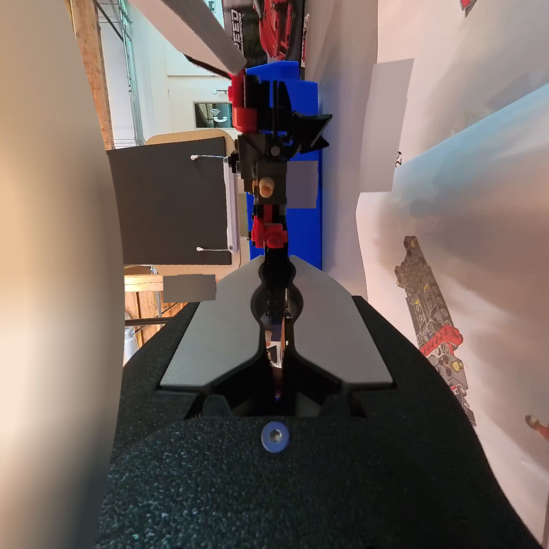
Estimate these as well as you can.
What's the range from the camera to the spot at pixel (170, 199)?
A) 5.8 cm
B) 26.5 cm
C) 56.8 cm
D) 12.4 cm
C
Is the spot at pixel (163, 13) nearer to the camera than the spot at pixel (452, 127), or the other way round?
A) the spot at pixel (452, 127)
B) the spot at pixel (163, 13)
B
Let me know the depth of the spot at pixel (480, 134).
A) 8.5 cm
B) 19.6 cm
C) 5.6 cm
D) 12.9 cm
A
